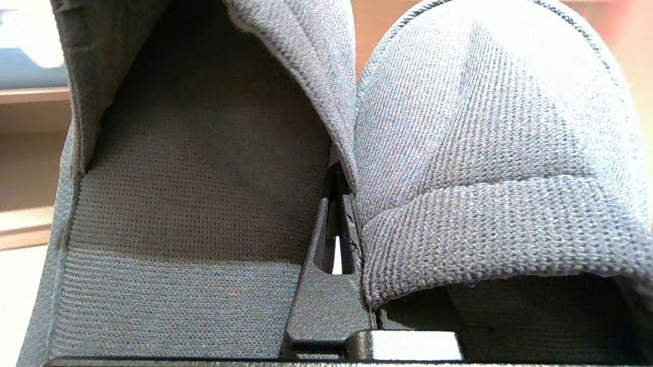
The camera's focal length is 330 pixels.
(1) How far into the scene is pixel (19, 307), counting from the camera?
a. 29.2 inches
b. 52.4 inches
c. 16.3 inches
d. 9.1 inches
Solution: a.
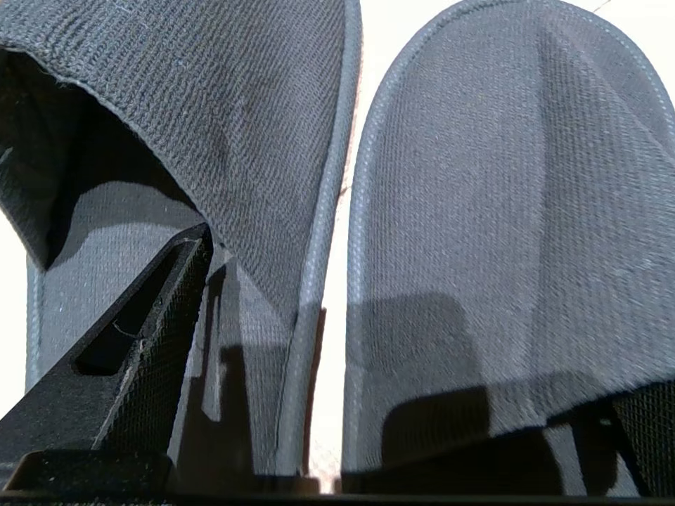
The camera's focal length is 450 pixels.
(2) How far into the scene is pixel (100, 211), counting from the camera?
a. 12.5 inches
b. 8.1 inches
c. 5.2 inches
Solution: c.
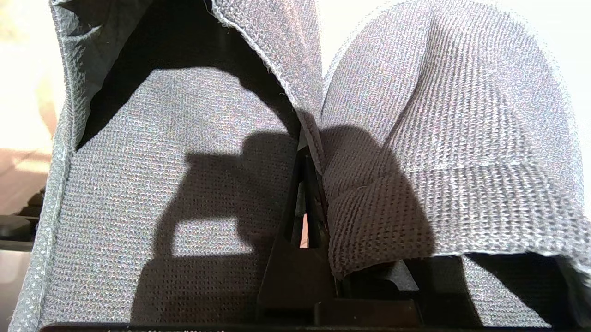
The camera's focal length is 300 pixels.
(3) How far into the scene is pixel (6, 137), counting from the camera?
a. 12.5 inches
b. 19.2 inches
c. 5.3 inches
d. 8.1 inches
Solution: b.
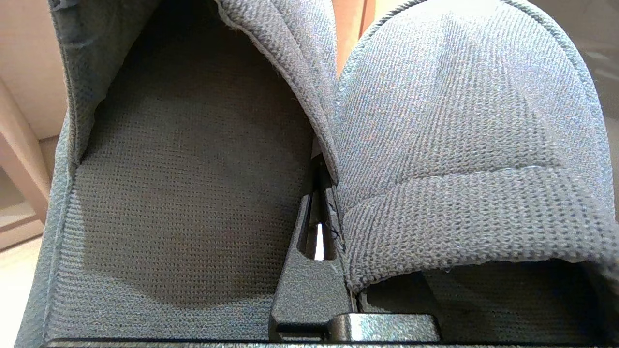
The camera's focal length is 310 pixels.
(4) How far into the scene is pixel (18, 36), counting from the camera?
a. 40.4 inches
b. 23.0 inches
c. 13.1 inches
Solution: a.
